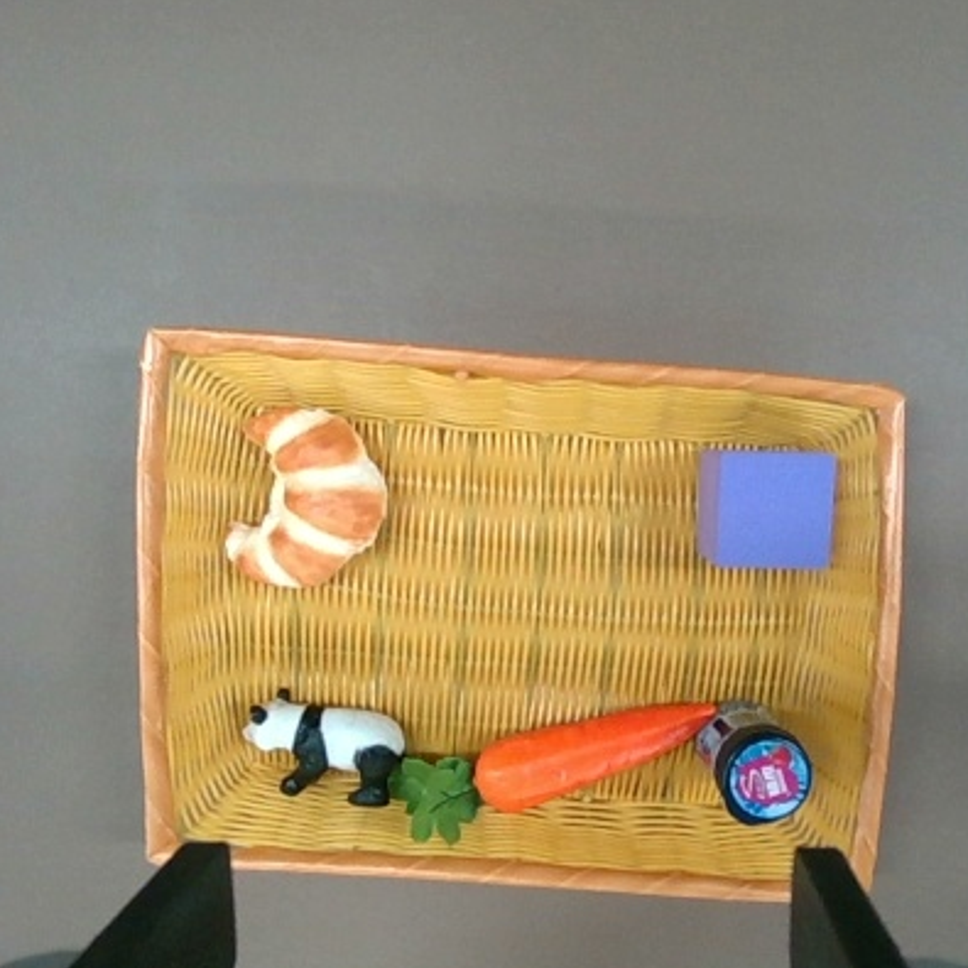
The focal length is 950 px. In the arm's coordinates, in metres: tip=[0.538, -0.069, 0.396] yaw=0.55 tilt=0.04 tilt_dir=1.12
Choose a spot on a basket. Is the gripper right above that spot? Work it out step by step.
Basket: at (533, 589)
Where the gripper would land: (530, 608)
Offset right in the image ≈ 0.001 m
Offset up in the image ≈ 0.011 m
Image right, in the arm's axes = (cos(yaw), sin(yaw)) = (cos(0.55), sin(0.55)) = (0.853, 0.523)
Image up, in the arm's axes = (-sin(yaw), cos(yaw)) = (-0.523, 0.853)
Move = offset right · image right + offset up · image up = 0.001 · (0.853, 0.523) + 0.011 · (-0.523, 0.853) = (-0.005, 0.010) m
Target = tip + move = (0.538, -0.069) + (-0.005, 0.010) = (0.533, -0.059) m
Distance to move = √((-0.005)² + 0.010²) = 0.011 m
Lined up (within 0.02 m)? 0.011 < 0.02, so yes
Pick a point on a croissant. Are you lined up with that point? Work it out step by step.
Croissant: at (327, 496)
Where the gripper would land: (530, 608)
Offset right in the image ≈ -0.104 m
Offset up in the image ≈ 0.069 m
Image right, in the arm's axes = (cos(yaw), sin(yaw)) = (cos(0.55), sin(0.55)) = (0.853, 0.523)
Image up, in the arm's axes = (-sin(yaw), cos(yaw)) = (-0.523, 0.853)
Move = offset right · image right + offset up · image up = -0.104 · (0.853, 0.523) + 0.069 · (-0.523, 0.853) = (-0.125, 0.004) m
Target = tip + move = (0.538, -0.069) + (-0.125, 0.004) = (0.413, -0.065) m
Distance to move = √((-0.125)² + 0.004²) = 0.125 m
Lined up (within 0.02 m)? 0.125 ≥ 0.02, so no
